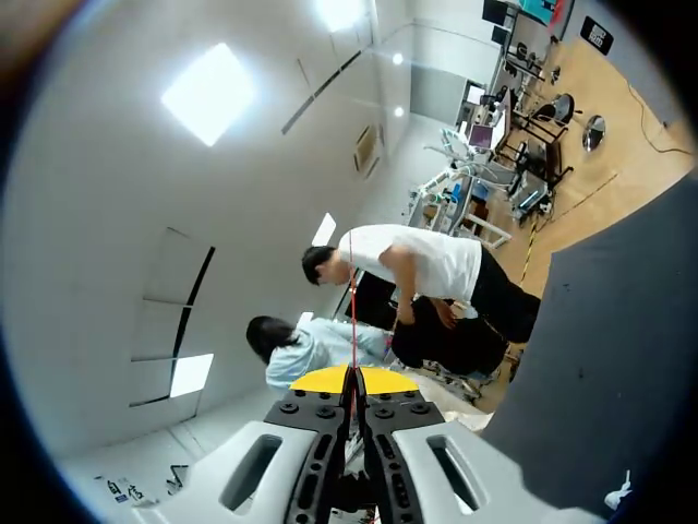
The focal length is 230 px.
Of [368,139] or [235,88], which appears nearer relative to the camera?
[235,88]

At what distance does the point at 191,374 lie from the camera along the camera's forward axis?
75.64 inches

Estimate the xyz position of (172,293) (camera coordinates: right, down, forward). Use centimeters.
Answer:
(-151.0, 21.8, 146.3)

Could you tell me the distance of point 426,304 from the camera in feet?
4.677

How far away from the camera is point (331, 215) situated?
376.9 cm

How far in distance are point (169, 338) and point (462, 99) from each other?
6.553m

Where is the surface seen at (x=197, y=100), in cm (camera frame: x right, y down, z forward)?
(-99.7, -105.4, 91.1)

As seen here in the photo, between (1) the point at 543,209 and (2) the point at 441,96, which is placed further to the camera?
(2) the point at 441,96

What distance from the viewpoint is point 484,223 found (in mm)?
2504

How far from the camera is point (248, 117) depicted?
1.427 meters

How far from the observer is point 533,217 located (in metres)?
1.890

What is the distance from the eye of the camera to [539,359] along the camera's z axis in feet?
1.032

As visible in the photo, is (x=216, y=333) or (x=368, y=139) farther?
(x=368, y=139)

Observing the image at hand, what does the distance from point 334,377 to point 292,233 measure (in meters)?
2.997

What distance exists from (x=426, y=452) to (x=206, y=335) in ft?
8.812

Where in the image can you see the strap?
[353, 317]

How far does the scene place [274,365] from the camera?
29.16 inches

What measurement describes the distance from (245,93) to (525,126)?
2.686 metres
